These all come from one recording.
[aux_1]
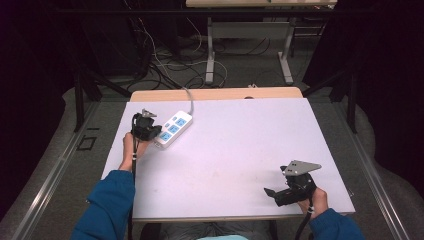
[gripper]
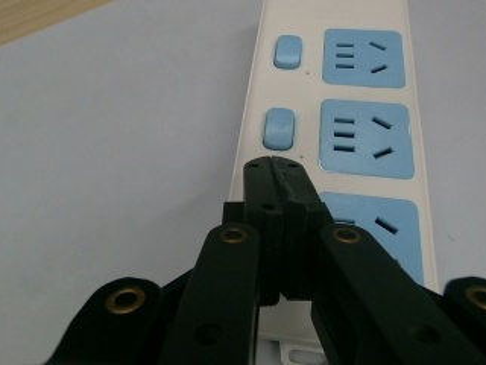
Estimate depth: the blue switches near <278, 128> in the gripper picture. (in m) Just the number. 0.128
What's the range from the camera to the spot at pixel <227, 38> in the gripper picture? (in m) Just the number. 0.197
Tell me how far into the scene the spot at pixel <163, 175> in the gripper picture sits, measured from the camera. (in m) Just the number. 0.159
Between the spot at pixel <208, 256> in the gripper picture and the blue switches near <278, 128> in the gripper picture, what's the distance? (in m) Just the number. 0.074
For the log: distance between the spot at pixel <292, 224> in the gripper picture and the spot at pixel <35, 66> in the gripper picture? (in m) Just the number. 0.201
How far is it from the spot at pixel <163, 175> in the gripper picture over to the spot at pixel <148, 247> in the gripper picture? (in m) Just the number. 0.035
